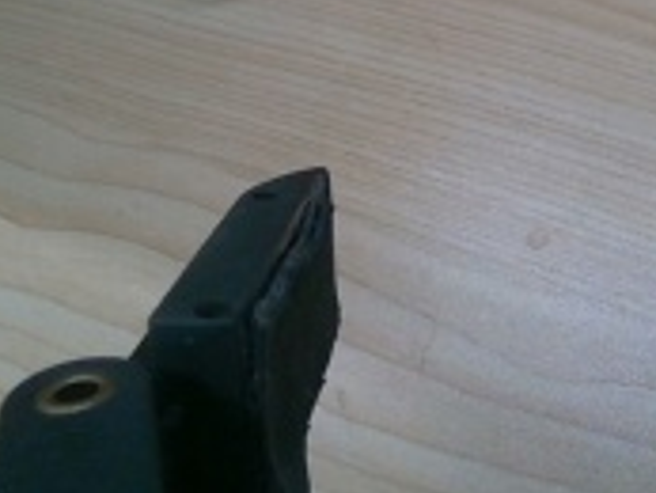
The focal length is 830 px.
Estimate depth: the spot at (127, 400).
7.0 cm
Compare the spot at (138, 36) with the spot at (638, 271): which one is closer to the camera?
the spot at (638, 271)
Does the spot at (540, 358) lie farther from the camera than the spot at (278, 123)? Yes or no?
no
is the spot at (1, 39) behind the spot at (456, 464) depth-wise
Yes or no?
yes
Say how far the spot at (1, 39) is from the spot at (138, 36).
4.3 cm
